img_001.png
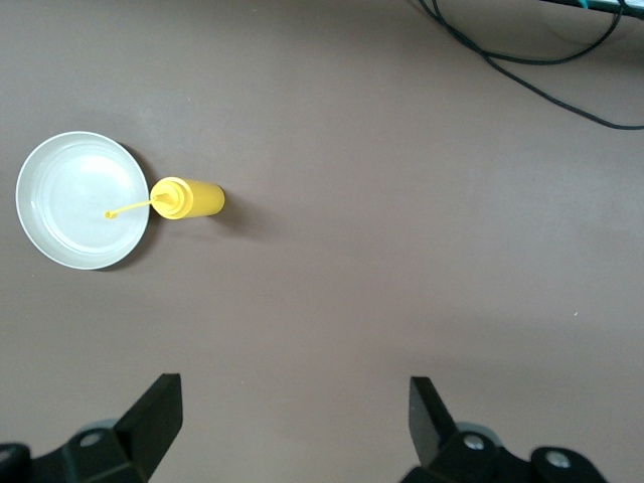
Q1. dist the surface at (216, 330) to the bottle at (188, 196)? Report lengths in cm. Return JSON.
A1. {"value_cm": 24.2}

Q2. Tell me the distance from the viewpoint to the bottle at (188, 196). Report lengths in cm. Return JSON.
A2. {"value_cm": 44.2}

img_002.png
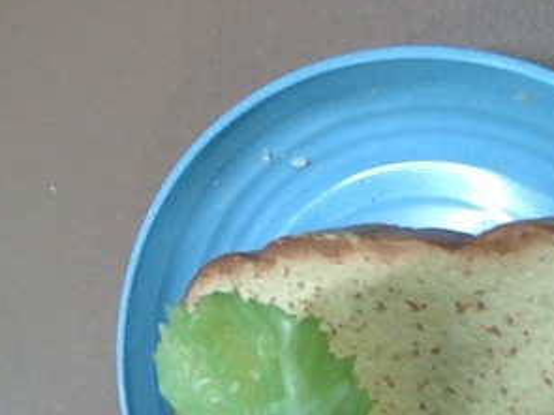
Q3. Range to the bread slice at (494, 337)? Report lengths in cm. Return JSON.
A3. {"value_cm": 18.3}

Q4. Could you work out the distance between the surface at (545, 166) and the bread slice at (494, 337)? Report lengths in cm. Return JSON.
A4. {"value_cm": 4.6}

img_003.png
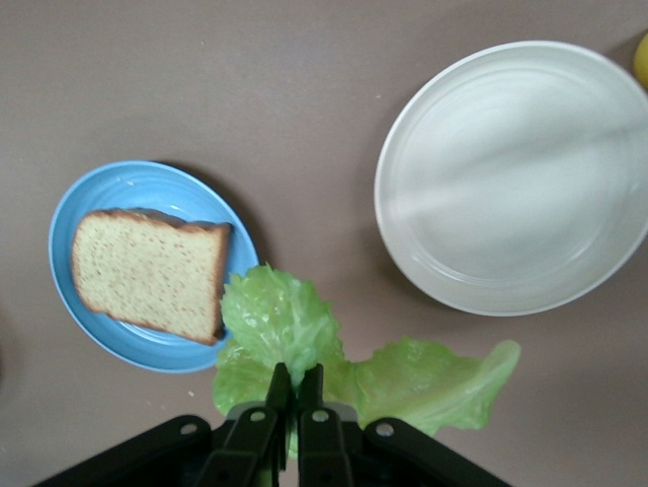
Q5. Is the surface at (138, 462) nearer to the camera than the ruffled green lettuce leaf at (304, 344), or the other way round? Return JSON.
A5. {"value": "surface at (138, 462)"}

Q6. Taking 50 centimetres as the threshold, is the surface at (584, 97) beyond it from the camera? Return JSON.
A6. {"value": false}

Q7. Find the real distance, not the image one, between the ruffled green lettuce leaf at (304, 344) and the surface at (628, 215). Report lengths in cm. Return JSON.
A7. {"value_cm": 27.0}

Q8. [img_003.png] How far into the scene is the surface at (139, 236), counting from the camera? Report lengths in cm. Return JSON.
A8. {"value_cm": 33.8}

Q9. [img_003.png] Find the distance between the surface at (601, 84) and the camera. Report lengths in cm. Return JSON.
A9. {"value_cm": 26.1}

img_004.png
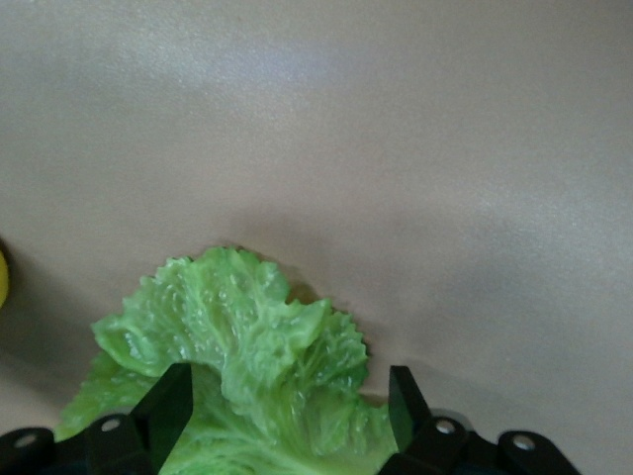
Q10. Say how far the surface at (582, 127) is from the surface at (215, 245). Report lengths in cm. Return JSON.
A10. {"value_cm": 14.5}

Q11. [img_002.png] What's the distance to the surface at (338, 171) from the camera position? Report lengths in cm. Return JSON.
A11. {"value_cm": 21.6}

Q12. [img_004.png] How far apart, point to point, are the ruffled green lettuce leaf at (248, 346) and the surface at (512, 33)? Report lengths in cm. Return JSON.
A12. {"value_cm": 14.7}

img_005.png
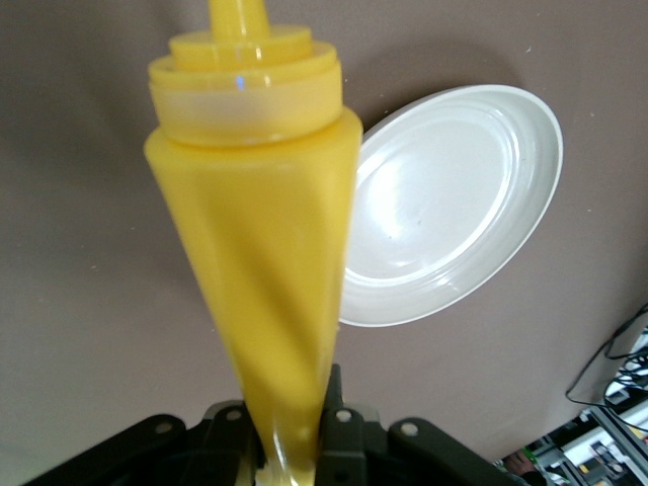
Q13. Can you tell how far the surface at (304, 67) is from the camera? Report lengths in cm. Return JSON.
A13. {"value_cm": 16.0}

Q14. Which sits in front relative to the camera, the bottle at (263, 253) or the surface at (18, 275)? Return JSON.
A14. {"value": "bottle at (263, 253)"}

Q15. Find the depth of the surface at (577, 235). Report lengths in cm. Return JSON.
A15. {"value_cm": 40.5}

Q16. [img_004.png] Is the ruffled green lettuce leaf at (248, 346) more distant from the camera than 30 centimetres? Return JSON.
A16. {"value": false}

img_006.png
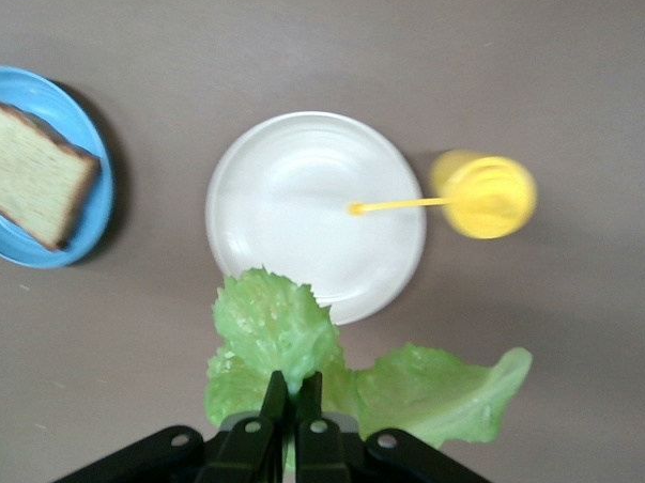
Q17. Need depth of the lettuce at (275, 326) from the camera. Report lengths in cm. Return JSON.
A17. {"value_cm": 15.8}

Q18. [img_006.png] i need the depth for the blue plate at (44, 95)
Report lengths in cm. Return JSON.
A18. {"value_cm": 41.1}

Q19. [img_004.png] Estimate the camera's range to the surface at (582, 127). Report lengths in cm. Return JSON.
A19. {"value_cm": 14.0}

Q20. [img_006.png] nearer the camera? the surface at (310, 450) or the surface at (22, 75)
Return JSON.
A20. {"value": "surface at (310, 450)"}

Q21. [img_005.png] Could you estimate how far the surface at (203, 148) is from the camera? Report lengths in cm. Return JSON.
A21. {"value_cm": 7.2}

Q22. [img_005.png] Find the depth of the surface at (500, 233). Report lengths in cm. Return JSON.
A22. {"value_cm": 32.4}

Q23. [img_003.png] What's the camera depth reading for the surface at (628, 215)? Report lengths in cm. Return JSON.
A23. {"value_cm": 28.4}

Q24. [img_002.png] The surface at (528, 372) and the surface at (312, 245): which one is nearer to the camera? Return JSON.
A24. {"value": "surface at (528, 372)"}

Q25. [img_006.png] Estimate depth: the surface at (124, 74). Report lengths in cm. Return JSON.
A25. {"value_cm": 40.2}

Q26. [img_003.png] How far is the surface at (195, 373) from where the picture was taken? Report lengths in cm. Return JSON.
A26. {"value_cm": 40.3}

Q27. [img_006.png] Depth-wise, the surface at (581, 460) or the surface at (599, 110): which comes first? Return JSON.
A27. {"value": "surface at (599, 110)"}

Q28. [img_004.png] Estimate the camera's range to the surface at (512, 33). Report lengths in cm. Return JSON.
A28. {"value_cm": 13.4}

